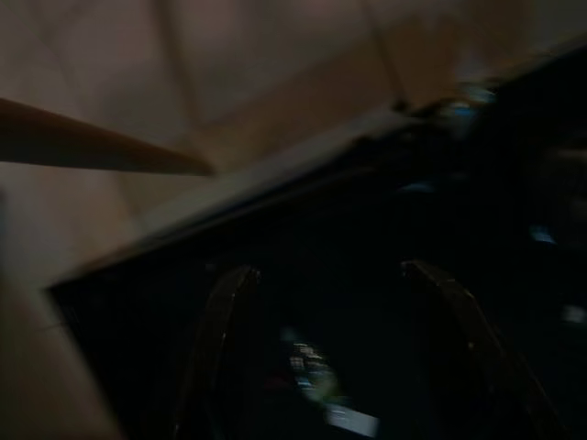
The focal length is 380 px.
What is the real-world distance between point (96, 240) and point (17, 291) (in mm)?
241

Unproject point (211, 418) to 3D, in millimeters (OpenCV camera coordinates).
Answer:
(-16, 35, 67)

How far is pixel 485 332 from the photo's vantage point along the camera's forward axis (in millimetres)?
78

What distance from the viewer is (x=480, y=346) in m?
0.075

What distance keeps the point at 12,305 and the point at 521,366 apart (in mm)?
1066

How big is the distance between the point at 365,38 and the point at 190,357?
0.588 m

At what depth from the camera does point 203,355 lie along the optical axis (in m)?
0.074

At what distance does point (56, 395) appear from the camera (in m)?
0.844

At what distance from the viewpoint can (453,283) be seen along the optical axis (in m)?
0.092

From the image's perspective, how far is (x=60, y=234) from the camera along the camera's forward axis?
81.9cm

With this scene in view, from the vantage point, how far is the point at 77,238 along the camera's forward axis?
0.815 m

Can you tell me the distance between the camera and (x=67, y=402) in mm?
843

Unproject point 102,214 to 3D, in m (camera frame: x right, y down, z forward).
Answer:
(-0.420, -0.017, 0.792)

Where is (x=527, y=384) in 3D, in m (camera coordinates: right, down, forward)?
(0.041, 0.029, 0.068)

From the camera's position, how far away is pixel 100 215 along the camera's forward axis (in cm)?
79.4
